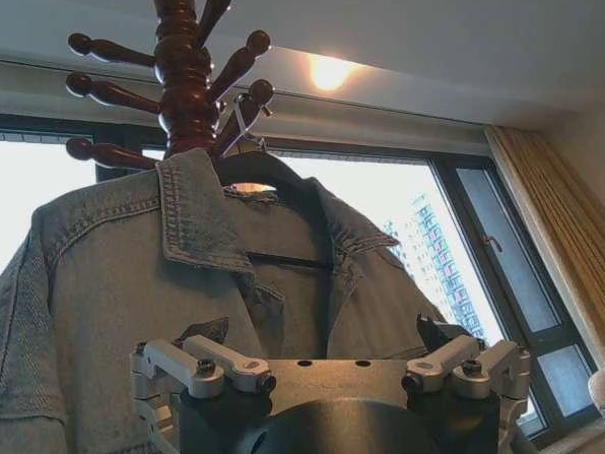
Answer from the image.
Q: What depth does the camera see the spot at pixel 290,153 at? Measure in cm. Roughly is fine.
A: 211 centimetres
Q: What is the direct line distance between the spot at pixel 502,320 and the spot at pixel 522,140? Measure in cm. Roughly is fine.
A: 116 centimetres
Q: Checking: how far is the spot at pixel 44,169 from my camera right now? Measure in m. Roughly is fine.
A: 1.53 metres
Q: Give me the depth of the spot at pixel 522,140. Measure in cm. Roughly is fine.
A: 249 centimetres
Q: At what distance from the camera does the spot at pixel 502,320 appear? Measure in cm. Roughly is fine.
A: 211 centimetres
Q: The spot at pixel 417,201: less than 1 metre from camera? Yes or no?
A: no
